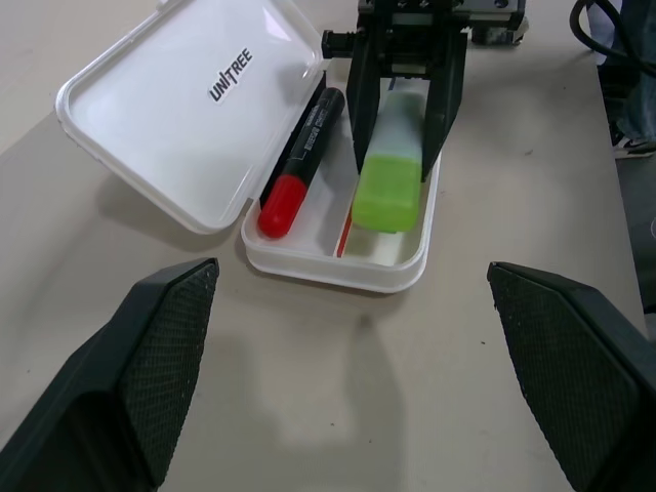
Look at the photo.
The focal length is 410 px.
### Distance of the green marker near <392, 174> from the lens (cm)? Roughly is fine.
Roughly 17 cm from the viewpoint.

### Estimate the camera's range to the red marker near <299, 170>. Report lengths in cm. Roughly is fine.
Approximately 21 cm.

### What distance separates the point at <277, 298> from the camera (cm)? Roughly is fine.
Around 18 cm.

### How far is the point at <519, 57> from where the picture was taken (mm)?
About 284 mm from the camera.

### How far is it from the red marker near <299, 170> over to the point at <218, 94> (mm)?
It's about 57 mm.

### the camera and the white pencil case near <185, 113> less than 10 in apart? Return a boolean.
True

